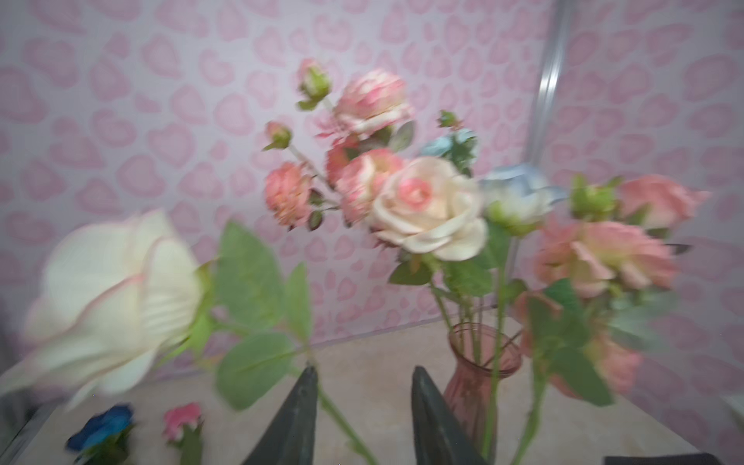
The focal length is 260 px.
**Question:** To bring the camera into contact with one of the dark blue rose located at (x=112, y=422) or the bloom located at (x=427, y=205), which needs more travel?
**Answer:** the dark blue rose

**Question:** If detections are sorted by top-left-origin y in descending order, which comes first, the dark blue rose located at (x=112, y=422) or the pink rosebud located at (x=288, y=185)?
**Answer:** the dark blue rose

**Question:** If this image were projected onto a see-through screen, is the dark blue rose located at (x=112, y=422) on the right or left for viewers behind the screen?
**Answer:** right

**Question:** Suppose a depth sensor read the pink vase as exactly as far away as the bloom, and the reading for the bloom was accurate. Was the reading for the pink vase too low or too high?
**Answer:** too low

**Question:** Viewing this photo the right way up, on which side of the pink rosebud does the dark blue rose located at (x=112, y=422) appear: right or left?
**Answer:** left

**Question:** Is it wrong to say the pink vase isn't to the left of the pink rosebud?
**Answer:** no

